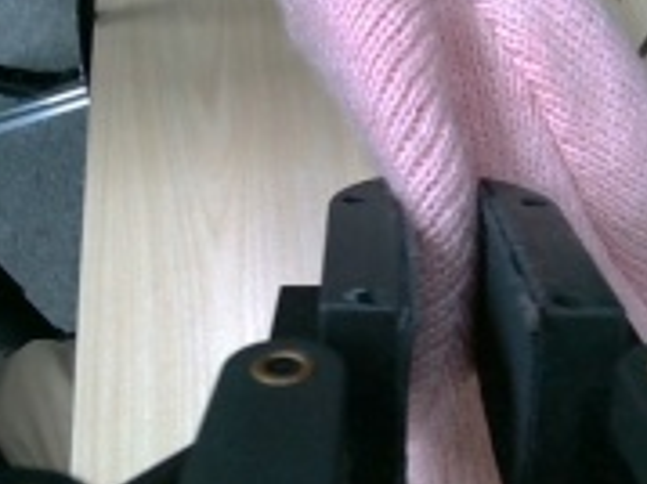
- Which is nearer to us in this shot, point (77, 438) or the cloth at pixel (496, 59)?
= cloth at pixel (496, 59)
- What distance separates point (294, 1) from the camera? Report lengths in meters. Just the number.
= 0.119
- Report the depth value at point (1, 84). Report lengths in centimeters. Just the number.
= 137.2
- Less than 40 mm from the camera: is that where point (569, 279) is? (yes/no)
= no
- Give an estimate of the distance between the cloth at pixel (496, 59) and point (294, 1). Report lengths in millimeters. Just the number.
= 35
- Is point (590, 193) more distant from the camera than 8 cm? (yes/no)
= yes
